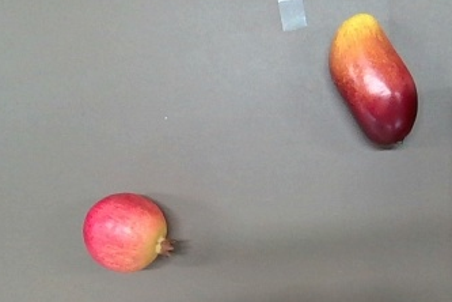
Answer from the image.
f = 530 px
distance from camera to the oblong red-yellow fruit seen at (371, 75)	465 mm
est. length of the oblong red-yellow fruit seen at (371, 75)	116 mm
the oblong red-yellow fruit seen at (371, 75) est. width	62 mm
